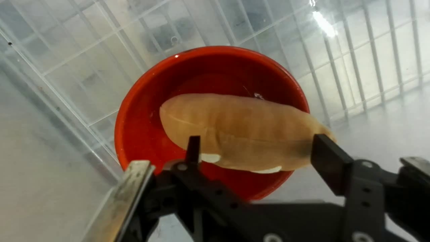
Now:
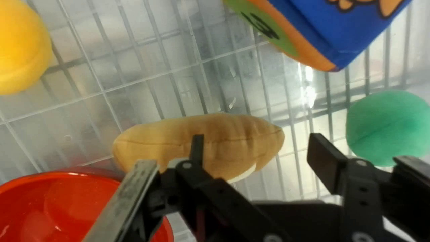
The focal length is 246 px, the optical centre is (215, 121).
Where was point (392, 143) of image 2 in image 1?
out of view
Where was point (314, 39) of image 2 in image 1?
out of view
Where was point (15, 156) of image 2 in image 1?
[128, 76]
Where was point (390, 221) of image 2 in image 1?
on the gripper
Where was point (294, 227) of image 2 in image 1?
on the gripper
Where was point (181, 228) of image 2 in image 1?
hidden
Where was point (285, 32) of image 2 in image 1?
out of view
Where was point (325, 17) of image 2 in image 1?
out of view
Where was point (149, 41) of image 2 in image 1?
out of view
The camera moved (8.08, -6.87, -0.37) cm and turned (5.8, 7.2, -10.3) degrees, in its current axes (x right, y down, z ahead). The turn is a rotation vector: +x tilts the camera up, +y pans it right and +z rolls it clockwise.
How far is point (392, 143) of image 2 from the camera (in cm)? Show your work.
Same point in image 1: out of view, so can't triangulate
Depth ~ 18.7 cm
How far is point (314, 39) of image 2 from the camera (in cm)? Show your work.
Same point in image 1: out of view, so can't triangulate
Depth ~ 12.8 cm
